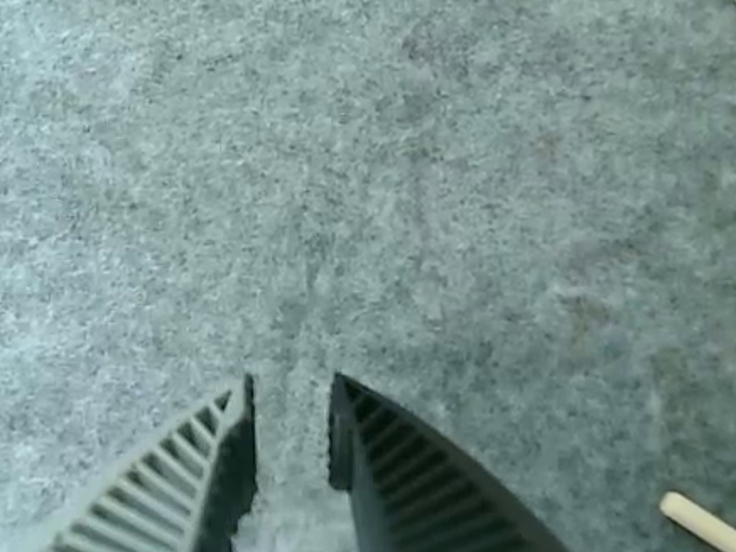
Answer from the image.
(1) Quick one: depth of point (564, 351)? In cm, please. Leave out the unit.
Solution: 18.1
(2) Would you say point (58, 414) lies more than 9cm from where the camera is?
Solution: Yes
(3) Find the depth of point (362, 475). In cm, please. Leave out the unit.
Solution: 11.1
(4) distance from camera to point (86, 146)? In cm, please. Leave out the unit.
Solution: 20.3
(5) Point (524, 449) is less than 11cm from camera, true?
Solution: No
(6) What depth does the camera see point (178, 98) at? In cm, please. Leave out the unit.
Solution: 20.5
